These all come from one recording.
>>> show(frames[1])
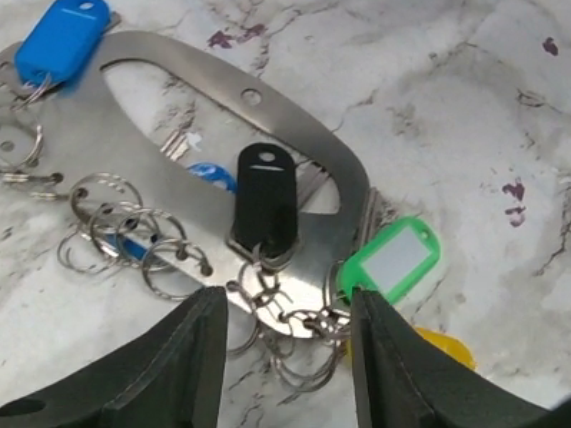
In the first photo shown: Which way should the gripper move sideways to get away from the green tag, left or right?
left
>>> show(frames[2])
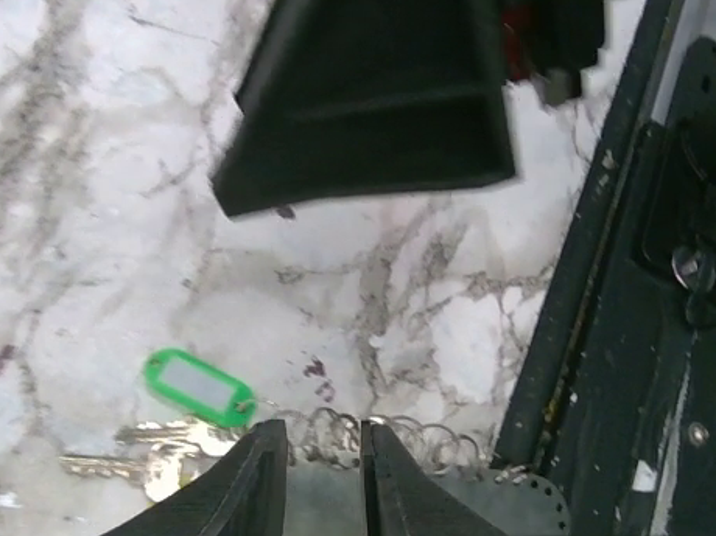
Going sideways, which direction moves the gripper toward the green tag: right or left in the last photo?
left
